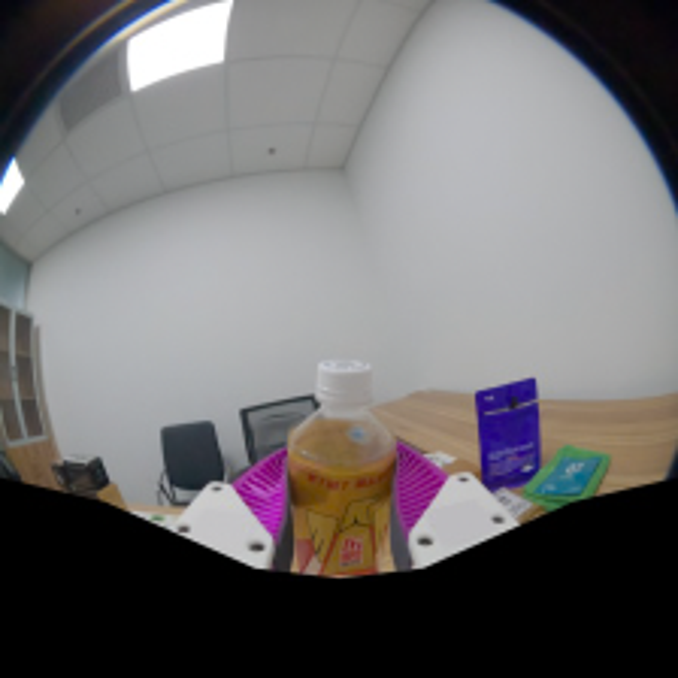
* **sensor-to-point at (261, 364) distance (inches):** 61.8
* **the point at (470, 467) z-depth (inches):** 15.0
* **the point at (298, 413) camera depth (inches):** 46.9
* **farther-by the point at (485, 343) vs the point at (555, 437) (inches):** 20.9
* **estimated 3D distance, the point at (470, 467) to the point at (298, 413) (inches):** 36.4
